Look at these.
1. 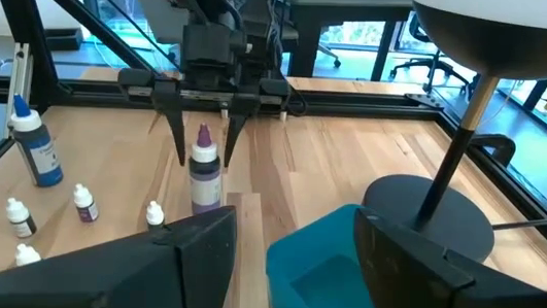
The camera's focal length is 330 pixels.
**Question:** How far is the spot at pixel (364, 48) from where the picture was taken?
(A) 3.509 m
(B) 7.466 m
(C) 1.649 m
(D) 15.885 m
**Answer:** (A)

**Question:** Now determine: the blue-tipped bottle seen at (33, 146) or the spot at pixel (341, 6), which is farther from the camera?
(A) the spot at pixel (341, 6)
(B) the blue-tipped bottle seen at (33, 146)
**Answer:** (A)

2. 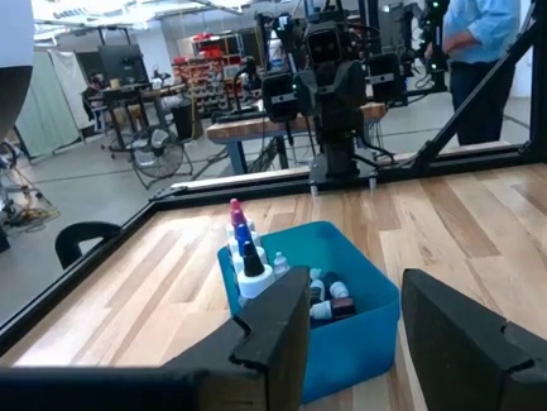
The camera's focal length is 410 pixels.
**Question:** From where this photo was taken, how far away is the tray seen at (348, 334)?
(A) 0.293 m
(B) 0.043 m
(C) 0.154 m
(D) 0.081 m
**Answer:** (A)

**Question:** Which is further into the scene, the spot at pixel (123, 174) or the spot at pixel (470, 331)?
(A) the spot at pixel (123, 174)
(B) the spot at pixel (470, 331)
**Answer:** (A)

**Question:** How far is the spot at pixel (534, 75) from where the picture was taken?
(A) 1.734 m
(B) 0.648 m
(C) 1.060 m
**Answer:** (B)

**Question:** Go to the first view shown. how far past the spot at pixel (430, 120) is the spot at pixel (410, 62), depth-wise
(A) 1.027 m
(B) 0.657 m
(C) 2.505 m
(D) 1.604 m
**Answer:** (C)

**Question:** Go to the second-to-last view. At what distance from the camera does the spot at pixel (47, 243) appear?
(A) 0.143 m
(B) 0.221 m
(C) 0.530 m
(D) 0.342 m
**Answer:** (D)

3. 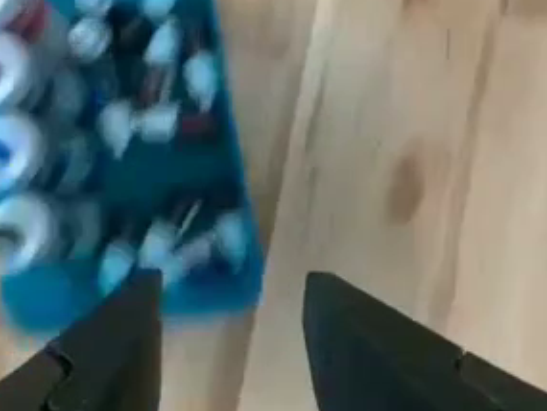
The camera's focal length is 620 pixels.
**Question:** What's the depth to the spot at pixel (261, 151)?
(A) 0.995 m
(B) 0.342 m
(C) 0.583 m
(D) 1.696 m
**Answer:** (B)

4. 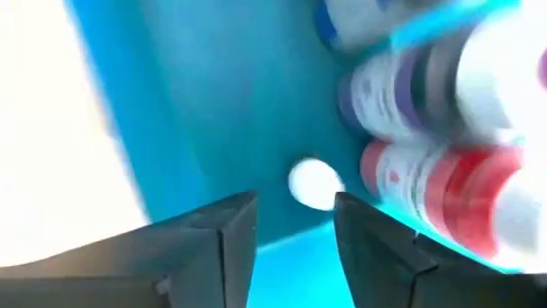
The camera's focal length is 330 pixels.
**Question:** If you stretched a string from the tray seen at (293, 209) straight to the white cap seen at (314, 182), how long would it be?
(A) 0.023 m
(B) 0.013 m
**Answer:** (A)

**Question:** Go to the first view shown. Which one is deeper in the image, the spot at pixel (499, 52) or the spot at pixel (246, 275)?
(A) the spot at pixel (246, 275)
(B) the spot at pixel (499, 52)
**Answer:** (A)

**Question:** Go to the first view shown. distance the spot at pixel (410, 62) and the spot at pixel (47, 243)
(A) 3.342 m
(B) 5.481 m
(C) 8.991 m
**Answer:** (A)

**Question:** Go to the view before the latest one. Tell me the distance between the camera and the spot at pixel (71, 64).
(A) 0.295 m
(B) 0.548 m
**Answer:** (A)

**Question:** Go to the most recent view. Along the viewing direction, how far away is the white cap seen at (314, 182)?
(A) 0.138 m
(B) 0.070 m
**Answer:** (A)

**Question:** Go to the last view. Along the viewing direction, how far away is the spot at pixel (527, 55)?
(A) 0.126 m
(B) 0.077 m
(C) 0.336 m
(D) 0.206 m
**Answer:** (B)

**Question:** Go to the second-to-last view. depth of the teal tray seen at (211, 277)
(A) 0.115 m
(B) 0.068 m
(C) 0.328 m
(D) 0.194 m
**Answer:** (C)

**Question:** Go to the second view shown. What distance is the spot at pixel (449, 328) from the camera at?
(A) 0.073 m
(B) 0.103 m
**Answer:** (A)

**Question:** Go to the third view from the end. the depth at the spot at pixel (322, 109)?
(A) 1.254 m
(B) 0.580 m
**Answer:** (B)

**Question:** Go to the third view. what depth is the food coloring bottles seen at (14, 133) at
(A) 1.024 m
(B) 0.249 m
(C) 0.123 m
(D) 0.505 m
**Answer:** (B)

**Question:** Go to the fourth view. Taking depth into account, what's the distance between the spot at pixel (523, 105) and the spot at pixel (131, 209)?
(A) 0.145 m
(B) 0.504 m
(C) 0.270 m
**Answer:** (A)

